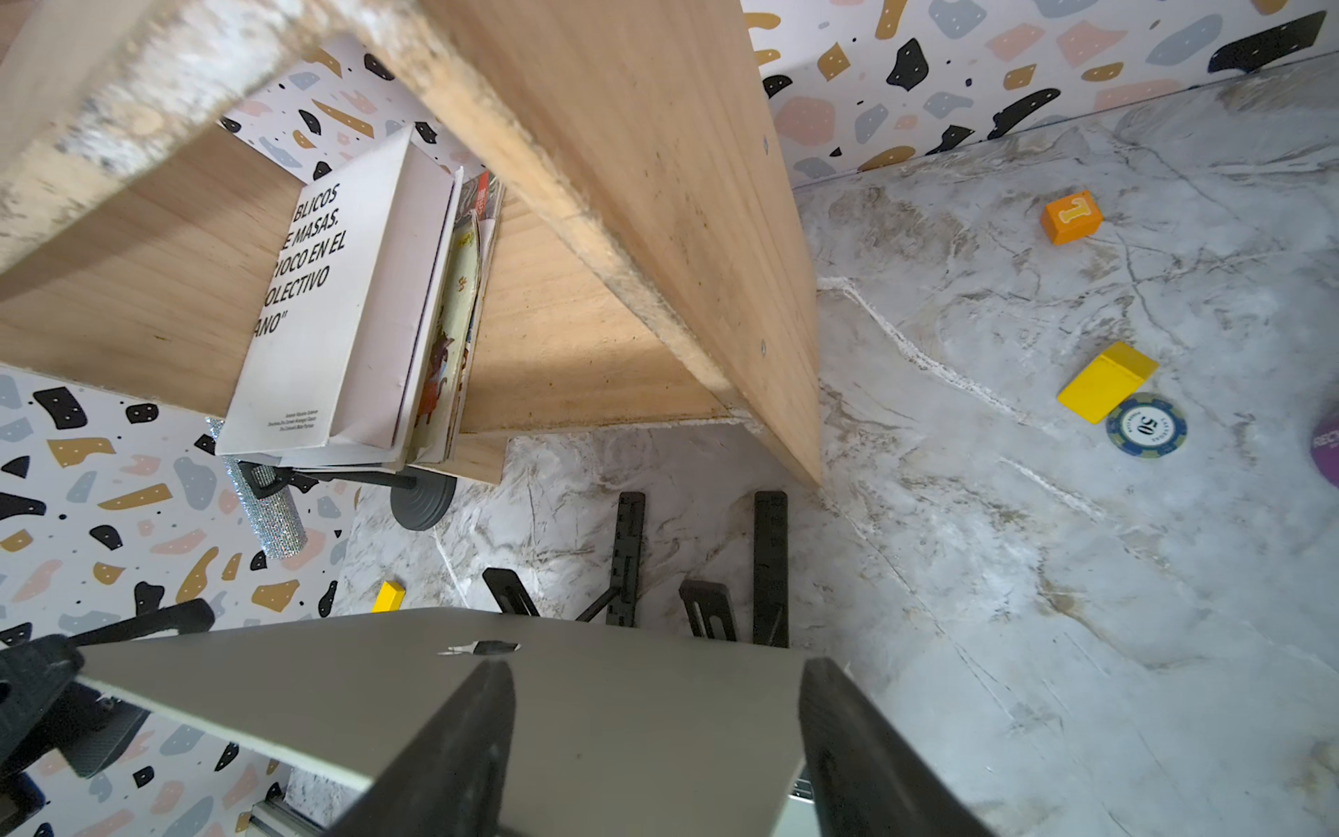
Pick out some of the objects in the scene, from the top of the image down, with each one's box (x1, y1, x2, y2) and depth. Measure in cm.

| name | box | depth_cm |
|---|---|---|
| wooden shelf | [0, 0, 820, 483] | 13.7 |
| white book | [218, 132, 458, 462] | 29.6 |
| orange cube | [1041, 190, 1103, 246] | 37.4 |
| yellow block | [1058, 342, 1159, 424] | 32.7 |
| poker chip | [1106, 393, 1188, 458] | 32.9 |
| silver glitter cylinder | [206, 418, 308, 560] | 49.6 |
| black plastic stand | [239, 460, 457, 531] | 63.0 |
| black round disc | [391, 468, 457, 531] | 62.5 |
| black plastic stand | [679, 491, 789, 648] | 27.5 |
| black plastic stand | [483, 492, 645, 627] | 34.4 |
| yellow block | [372, 581, 405, 613] | 61.1 |

